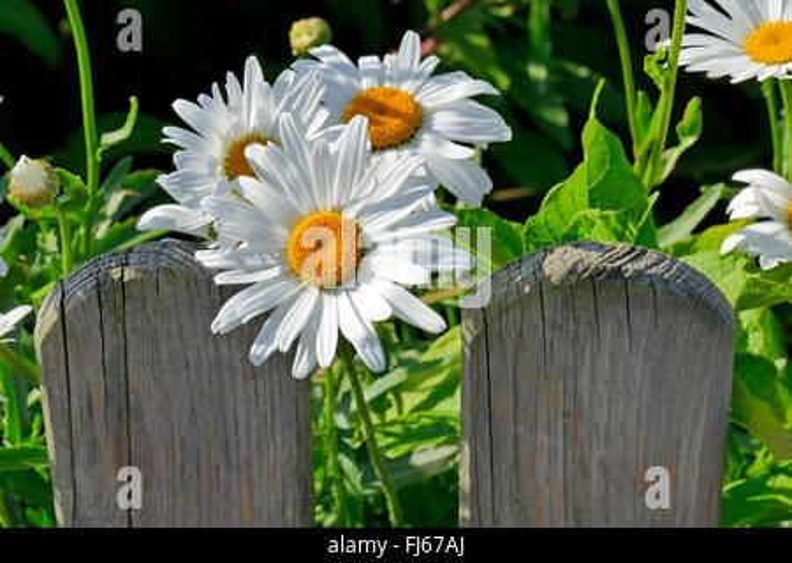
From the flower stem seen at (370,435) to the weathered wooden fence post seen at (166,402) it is 7 centimeters.
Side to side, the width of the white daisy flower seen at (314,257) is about 8 centimeters.
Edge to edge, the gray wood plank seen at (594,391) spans 10 centimeters.
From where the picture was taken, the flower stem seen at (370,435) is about 61 centimeters away.
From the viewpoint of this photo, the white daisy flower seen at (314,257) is 56 centimeters away.
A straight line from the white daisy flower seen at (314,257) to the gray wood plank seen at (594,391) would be 10 centimeters long.
